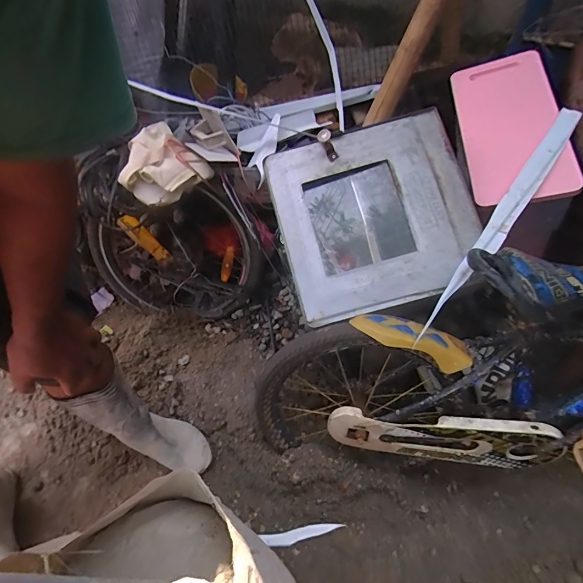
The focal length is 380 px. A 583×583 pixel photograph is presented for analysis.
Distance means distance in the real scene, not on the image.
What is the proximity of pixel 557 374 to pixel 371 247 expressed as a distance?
0.495m

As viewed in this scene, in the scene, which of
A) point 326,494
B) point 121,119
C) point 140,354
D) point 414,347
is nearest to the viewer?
point 121,119

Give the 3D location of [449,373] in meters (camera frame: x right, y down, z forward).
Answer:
(0.282, 0.145, 0.677)

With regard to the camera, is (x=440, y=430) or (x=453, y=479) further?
(x=453, y=479)

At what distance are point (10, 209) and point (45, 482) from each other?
2.650 ft

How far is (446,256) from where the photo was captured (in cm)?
70.9

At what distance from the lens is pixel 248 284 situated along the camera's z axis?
1.079m

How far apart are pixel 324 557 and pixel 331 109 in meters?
1.111

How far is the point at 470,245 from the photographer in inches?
28.44

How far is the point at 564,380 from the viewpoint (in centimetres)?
81.2

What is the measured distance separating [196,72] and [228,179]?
1.441ft

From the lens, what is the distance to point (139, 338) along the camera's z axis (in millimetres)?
1012

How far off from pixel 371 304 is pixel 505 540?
0.613 meters

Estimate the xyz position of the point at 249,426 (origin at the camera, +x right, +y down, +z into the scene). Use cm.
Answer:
(-9.7, 31.1, 87.9)

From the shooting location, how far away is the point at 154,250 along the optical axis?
3.125 ft

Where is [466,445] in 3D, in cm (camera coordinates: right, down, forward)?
(33.6, 29.5, 72.9)

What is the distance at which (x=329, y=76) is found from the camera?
104.6 cm

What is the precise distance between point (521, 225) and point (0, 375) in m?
1.378

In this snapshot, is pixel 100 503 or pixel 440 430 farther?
pixel 100 503

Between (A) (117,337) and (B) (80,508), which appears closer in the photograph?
(B) (80,508)

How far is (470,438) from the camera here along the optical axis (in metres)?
0.712

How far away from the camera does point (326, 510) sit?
841 millimetres

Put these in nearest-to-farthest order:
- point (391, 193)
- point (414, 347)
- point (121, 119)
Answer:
1. point (121, 119)
2. point (414, 347)
3. point (391, 193)
